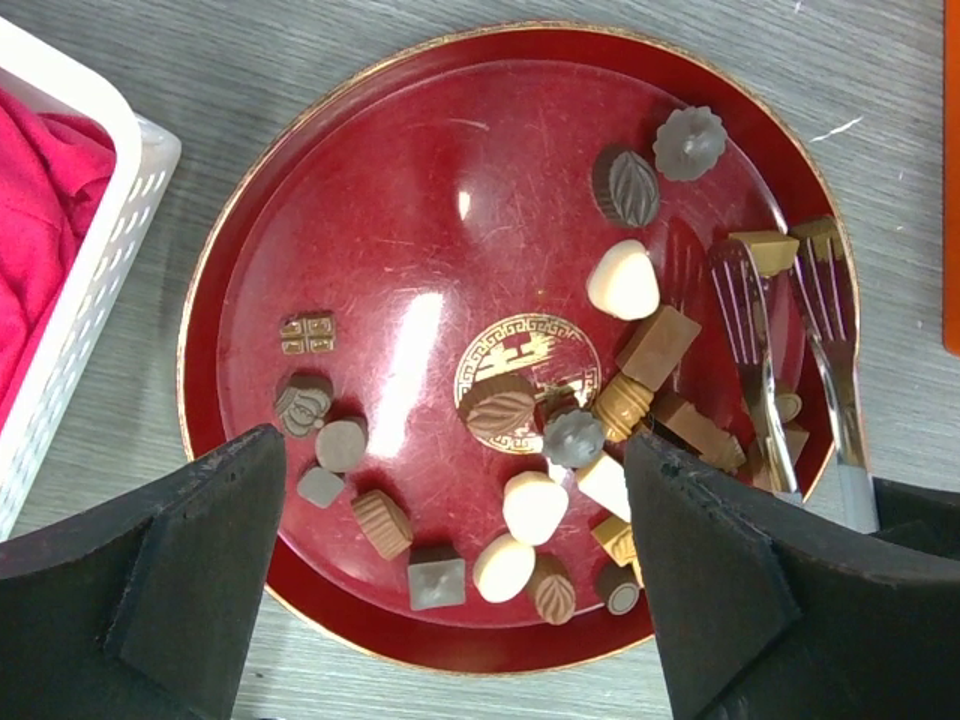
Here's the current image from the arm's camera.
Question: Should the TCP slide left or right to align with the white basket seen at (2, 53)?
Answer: Left

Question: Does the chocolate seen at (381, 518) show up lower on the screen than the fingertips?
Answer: Yes

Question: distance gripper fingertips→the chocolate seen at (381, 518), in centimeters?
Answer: 15.8cm

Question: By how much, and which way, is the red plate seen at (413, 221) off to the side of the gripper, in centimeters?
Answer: Left: 1.9cm

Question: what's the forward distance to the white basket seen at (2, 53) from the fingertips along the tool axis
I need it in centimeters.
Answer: 8.6cm

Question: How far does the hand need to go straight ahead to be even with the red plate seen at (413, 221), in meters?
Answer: 0.140m

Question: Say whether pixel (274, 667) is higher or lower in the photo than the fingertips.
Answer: Lower

